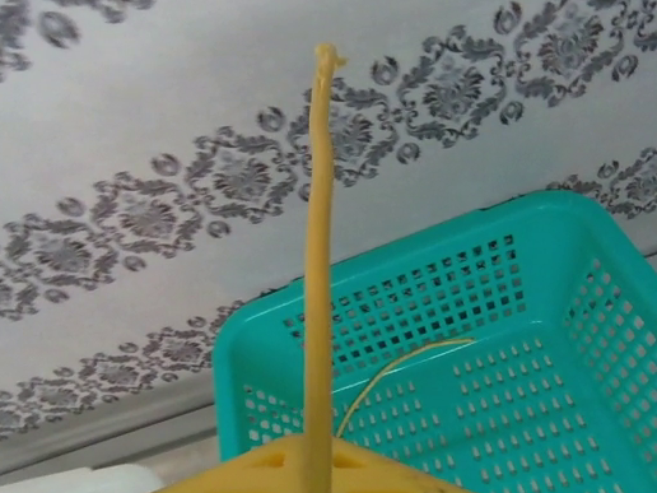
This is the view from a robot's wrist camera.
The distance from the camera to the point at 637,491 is 29.8 centimeters.
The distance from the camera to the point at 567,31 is 24.7 centimeters.
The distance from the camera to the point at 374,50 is 23.4 centimeters.
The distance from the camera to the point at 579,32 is 24.9 centimeters.
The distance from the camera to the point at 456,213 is 33.1 centimeters.
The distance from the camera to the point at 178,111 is 23.7 centimeters.
